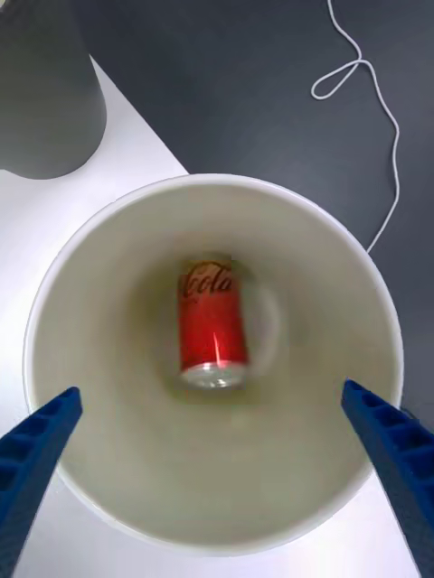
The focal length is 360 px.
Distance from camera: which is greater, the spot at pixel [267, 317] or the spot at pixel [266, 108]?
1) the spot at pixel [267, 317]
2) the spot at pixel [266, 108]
2)
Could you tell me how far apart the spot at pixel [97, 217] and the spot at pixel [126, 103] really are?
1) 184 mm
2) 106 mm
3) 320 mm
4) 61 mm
3)
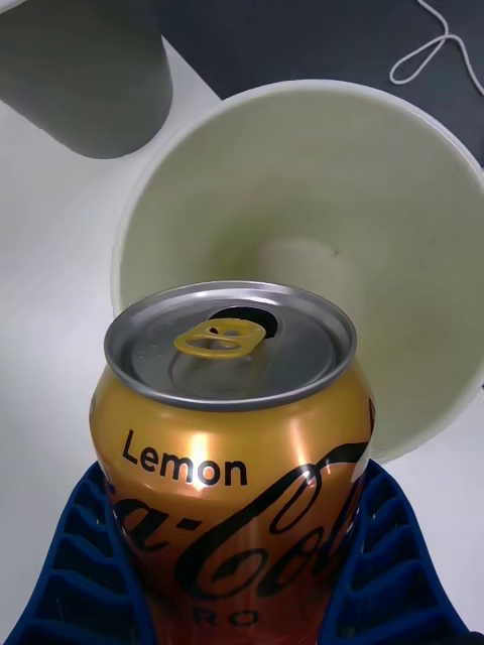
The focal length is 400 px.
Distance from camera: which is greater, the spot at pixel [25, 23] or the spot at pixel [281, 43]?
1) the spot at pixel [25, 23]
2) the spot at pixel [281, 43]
2)
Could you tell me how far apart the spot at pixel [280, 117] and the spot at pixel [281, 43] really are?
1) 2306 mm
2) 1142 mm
2)
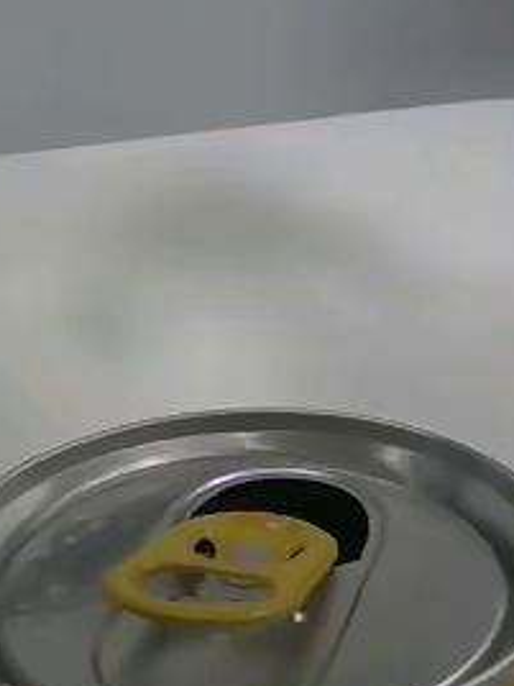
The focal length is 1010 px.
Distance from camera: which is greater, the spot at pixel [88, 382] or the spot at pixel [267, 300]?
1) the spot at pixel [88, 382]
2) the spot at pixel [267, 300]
2)
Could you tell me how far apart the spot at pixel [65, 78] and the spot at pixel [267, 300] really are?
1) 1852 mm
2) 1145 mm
2)
